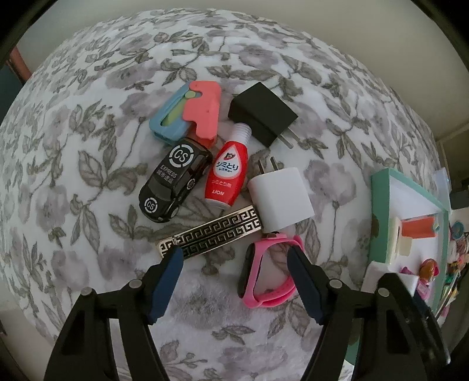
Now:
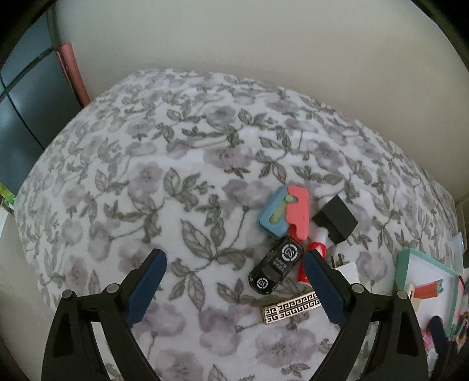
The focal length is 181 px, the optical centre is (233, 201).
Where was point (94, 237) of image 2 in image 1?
[21, 200]
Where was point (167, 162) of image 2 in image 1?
[74, 100]
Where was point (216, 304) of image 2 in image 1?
[111, 242]
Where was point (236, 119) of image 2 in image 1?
[151, 41]
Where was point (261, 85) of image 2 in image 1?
[189, 10]
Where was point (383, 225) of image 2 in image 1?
[343, 131]
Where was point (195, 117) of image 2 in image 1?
[109, 53]
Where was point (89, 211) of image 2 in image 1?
[18, 177]
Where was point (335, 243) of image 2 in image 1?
[266, 146]
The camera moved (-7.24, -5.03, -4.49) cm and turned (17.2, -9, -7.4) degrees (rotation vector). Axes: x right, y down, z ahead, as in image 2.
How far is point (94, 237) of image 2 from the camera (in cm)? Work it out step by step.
Same point in image 1: (21, 200)
Lens distortion: too large to triangulate
Depth by eye ≈ 19.9 cm
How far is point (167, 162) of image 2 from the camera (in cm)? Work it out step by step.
Same point in image 1: (74, 100)
Lens distortion: too large to triangulate
Depth by eye ≈ 25.7 cm
